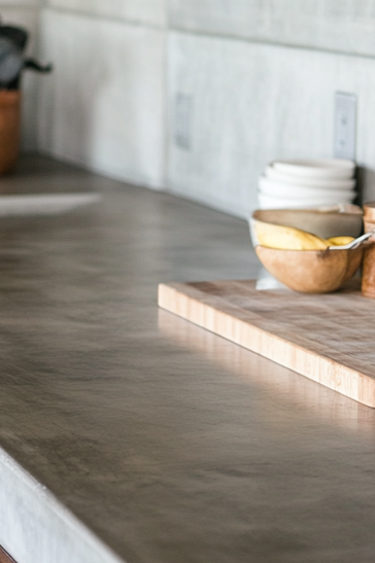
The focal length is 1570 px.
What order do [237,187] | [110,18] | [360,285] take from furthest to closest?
[110,18] > [237,187] > [360,285]

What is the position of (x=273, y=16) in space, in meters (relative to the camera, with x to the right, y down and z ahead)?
(0.14, -0.43, 2.51)

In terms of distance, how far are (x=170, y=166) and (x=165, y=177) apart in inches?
1.4

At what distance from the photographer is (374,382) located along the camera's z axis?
147cm

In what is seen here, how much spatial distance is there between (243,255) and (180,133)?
2.22ft

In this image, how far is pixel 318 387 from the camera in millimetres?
1549

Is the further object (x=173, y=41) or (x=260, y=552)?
(x=173, y=41)

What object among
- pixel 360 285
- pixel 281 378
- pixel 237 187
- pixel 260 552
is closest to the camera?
pixel 260 552

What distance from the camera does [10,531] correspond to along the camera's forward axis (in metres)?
1.29

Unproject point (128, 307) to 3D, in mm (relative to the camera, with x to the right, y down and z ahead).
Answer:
(-73, 31, 1938)

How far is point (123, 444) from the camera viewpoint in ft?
4.45

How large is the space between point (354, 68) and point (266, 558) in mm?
1277

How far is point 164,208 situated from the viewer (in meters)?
2.78

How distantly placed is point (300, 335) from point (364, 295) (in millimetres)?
234

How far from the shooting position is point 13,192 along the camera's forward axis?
9.92 ft

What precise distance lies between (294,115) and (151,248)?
1.05ft

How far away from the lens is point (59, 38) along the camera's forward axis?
11.6 feet

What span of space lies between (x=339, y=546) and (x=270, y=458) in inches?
8.1

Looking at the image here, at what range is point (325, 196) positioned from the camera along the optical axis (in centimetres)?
214

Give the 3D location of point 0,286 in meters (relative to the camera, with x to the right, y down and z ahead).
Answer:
(-0.25, 0.01, 2.07)

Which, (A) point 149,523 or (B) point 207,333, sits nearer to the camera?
(A) point 149,523

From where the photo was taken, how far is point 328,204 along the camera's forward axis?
2133 mm

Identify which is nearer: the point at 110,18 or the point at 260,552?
the point at 260,552
